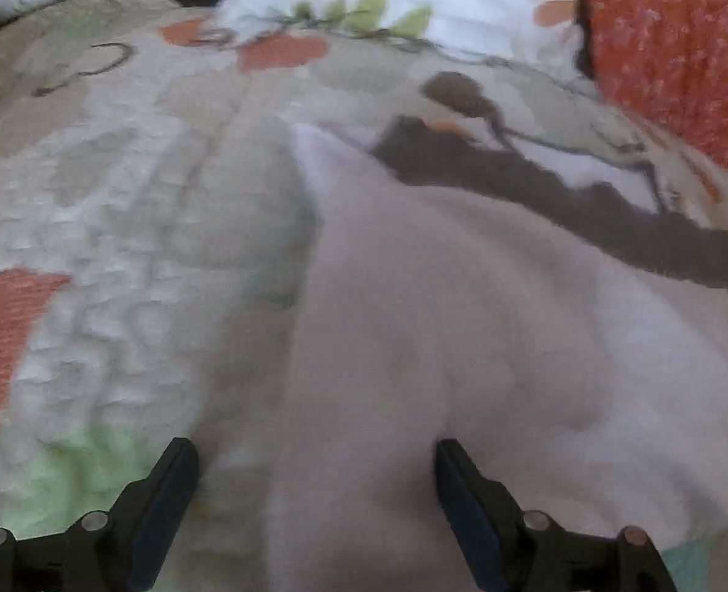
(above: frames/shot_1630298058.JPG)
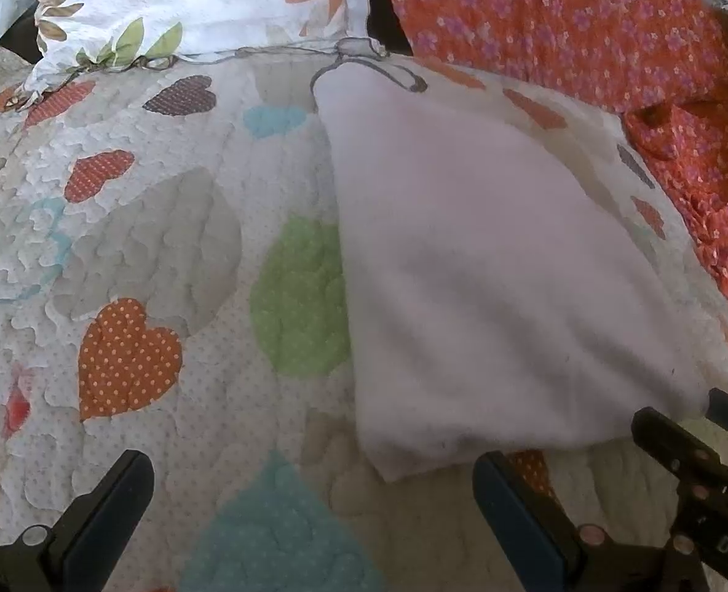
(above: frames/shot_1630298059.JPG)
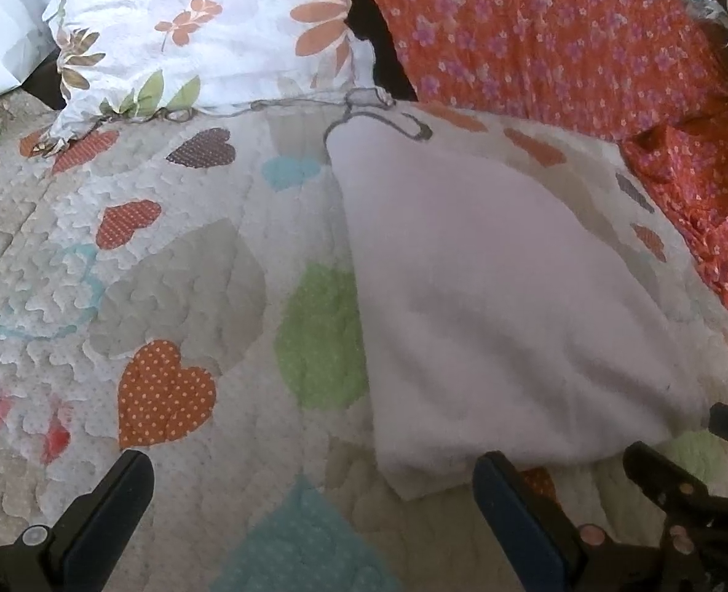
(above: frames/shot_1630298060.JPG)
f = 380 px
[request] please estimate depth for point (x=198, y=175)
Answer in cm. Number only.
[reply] 30.7
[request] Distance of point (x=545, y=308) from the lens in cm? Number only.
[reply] 17.3
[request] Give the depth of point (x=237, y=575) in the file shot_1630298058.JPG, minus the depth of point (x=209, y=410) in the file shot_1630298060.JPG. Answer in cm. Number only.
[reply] -7.5
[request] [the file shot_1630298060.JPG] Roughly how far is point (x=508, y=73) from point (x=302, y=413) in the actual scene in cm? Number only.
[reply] 58.7
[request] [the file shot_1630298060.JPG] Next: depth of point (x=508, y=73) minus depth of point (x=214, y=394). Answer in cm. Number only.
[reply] 32.5
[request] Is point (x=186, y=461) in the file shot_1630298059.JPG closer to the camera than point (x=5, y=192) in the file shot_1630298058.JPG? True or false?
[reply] true
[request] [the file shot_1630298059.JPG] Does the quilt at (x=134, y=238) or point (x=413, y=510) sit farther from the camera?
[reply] quilt at (x=134, y=238)
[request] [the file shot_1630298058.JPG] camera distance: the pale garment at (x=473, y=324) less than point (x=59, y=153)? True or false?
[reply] true
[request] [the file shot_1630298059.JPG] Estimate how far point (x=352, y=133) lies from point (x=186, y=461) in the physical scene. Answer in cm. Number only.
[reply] 17.7
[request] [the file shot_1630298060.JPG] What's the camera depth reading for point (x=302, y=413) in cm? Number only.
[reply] 16.8
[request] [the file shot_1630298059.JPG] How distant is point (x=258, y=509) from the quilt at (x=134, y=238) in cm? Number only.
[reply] 16.3
